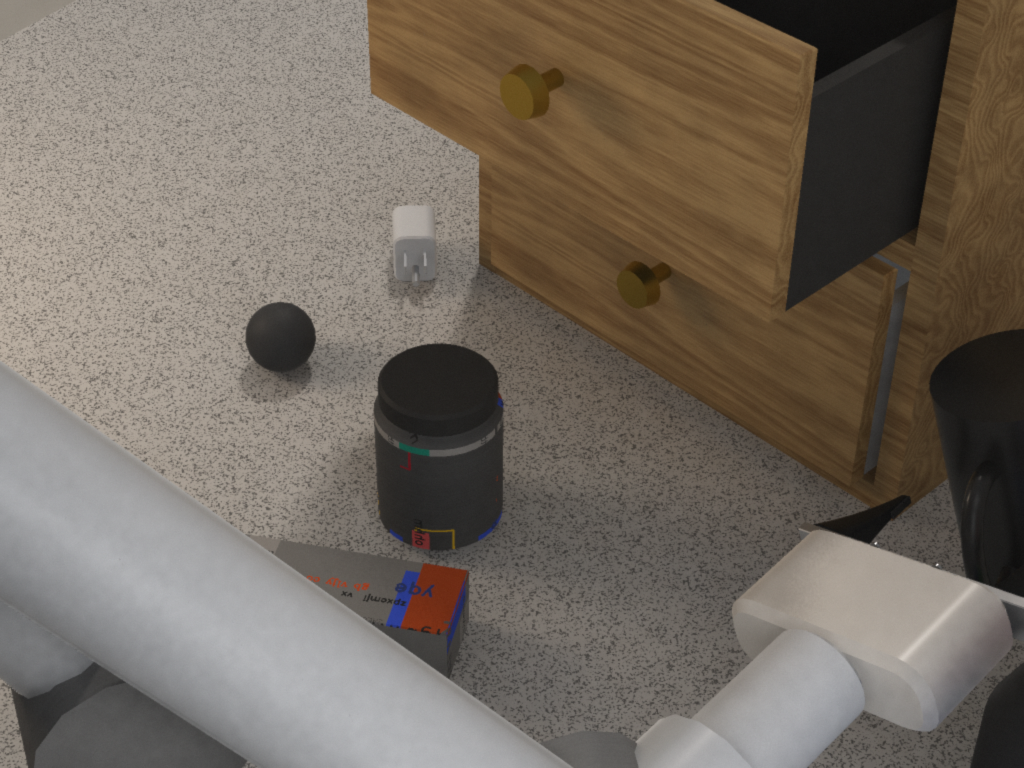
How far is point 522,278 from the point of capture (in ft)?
3.990

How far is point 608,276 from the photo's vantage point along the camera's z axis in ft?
3.772

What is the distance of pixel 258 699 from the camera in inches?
25.74

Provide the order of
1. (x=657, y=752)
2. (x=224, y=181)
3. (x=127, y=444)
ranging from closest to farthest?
1. (x=657, y=752)
2. (x=127, y=444)
3. (x=224, y=181)

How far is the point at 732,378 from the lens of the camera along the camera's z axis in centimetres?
110.6

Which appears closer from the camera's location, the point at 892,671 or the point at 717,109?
the point at 892,671

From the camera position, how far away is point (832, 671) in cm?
80.5

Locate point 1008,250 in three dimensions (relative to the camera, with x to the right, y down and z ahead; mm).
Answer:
(263, -71, 1016)

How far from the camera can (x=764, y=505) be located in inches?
42.76

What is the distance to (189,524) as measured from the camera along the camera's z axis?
64.4 cm

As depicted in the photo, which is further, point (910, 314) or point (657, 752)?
point (910, 314)

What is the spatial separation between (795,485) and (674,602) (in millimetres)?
120

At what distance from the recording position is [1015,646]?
1004 mm

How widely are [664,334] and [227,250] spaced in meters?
0.318

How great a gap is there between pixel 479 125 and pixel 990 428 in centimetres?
32.3

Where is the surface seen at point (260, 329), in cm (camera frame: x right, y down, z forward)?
(-15.1, -3.3, 114.9)

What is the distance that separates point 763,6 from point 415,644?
393 millimetres
